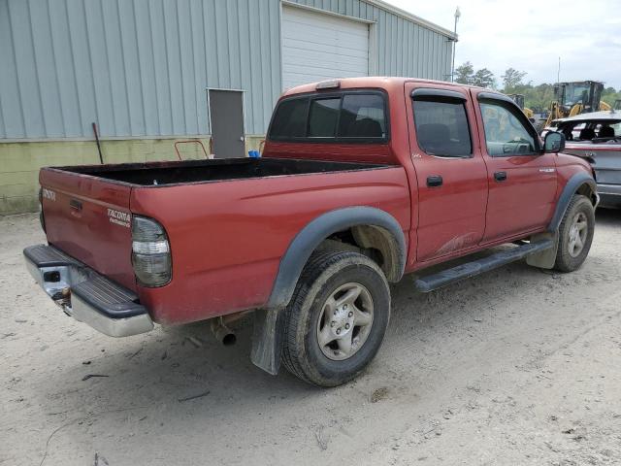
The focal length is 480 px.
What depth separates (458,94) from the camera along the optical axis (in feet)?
13.4

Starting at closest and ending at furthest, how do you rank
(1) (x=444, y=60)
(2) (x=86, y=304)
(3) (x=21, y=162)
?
(2) (x=86, y=304) < (3) (x=21, y=162) < (1) (x=444, y=60)

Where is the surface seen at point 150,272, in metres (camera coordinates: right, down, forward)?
(-0.78, 0.19, 2.35)

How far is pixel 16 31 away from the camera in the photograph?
27.2 feet

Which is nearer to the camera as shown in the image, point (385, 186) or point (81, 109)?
point (385, 186)

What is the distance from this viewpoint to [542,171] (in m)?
4.80

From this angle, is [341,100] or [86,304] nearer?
[86,304]

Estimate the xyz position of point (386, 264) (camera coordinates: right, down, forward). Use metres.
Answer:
(0.57, 0.24, 3.60)

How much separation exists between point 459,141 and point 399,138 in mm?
775

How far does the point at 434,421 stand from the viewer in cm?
283

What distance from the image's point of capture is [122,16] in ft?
30.8

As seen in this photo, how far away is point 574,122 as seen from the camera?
8.54 meters

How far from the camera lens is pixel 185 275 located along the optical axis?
7.92 feet

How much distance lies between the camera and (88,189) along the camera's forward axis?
9.10 ft

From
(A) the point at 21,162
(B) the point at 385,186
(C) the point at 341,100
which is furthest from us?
(A) the point at 21,162

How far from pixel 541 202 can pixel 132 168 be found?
154 inches

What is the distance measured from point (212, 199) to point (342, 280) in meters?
1.04

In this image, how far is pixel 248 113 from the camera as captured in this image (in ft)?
38.6

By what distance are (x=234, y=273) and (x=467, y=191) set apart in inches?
87.3

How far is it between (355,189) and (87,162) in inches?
310

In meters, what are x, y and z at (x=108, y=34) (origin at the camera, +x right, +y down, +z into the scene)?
(-3.88, -3.80, 9.26)

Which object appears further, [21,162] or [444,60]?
[444,60]

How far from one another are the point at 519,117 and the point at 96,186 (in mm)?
3983
